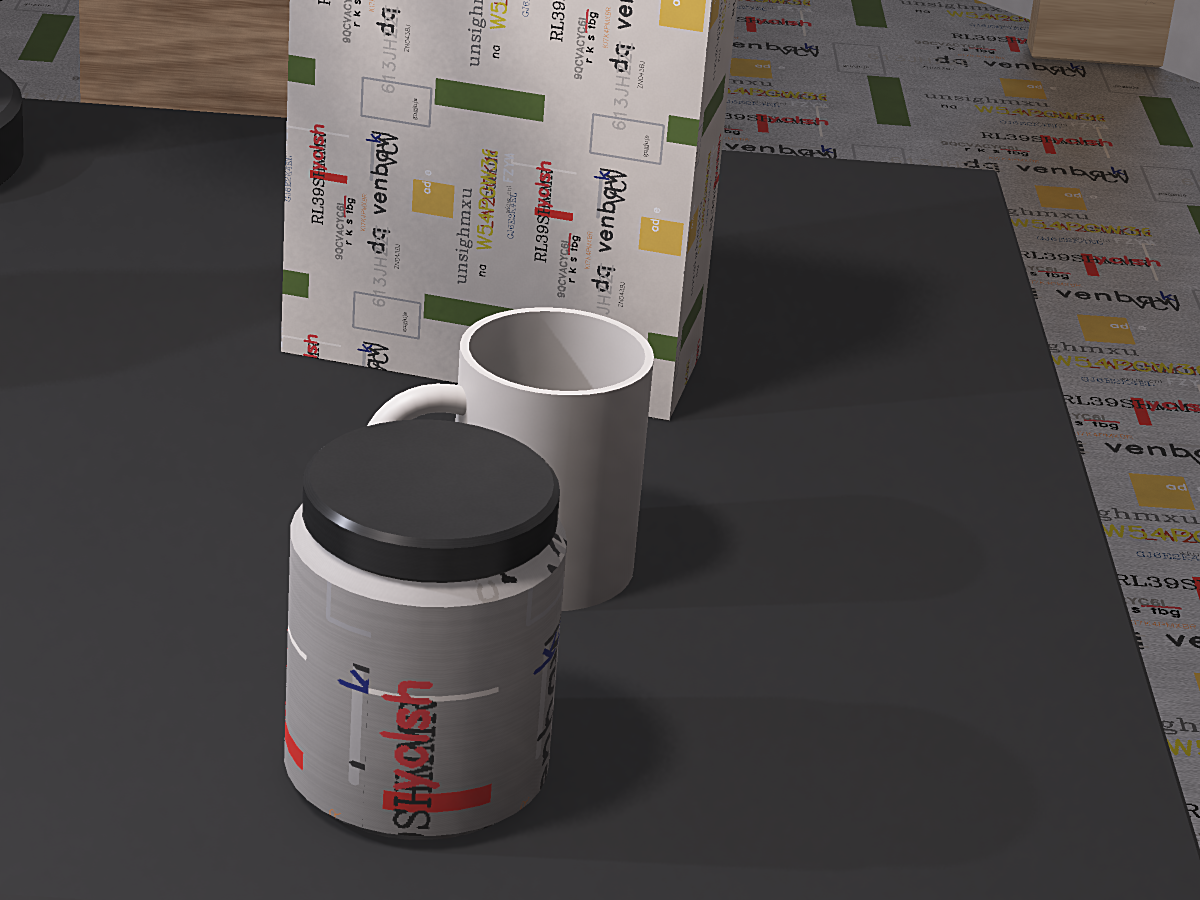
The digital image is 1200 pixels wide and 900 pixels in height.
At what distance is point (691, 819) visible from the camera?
890 mm

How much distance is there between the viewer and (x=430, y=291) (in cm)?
112.4

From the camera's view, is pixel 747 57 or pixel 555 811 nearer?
pixel 555 811

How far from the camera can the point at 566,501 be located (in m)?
0.972

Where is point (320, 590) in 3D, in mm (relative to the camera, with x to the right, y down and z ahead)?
(-83, 42, 834)

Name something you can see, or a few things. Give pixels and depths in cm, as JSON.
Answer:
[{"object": "jar", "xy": [423, 628], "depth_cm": 82.5}]

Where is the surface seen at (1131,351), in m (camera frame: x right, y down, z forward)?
(0.550, -0.102, 2.901)

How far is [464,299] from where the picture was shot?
112.2cm

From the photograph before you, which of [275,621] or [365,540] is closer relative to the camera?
[365,540]

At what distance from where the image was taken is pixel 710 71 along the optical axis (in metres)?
1.070

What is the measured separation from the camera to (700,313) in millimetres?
1159

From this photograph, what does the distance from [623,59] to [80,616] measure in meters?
0.293

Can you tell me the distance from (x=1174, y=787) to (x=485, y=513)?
0.852 ft

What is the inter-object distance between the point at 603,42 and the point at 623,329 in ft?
0.413

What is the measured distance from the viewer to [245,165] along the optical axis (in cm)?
132.0

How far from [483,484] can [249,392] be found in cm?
29.4

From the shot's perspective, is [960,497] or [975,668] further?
[960,497]

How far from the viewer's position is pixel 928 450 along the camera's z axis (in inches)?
44.15
